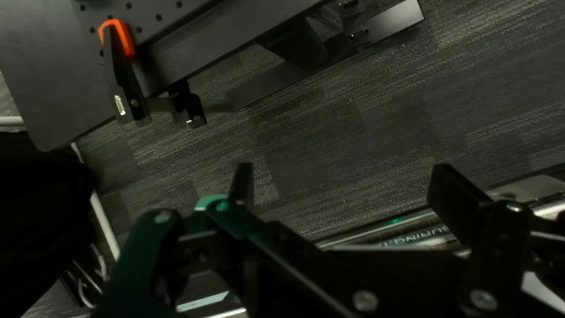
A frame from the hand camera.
### Which one is closer up, the spot at (462, 105) or the spot at (105, 67)?
the spot at (105, 67)

### Can you measure the spot at (261, 133) to the spot at (463, 16), in millimeters?
791 mm

### what is distance of the spot at (156, 164) to the camera
Answer in millimeters.
1410 mm

### I need to know: is the spot at (261, 133) over 3000 mm from the camera?
no

### Could you estimate how far the spot at (392, 104) is from the camera, in millimeters?
1133 mm

### What's the range from the camera to the spot at (384, 176), in millimeters?
1170 mm

### What's the spatial distance between the spot at (105, 67) and the spot at (392, 104), in millimeters?
977 mm

